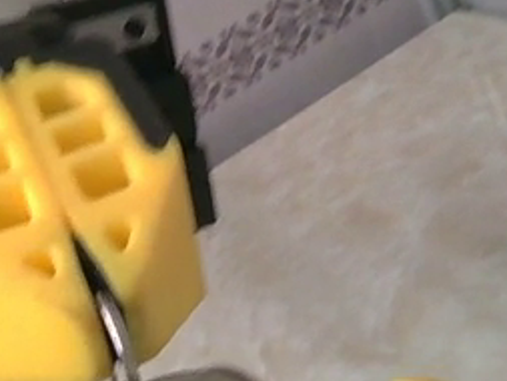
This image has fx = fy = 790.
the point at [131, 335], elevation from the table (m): 0.287
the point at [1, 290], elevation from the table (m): 0.302
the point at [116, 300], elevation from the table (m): 0.293
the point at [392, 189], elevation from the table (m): 0.000
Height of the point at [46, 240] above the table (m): 0.303
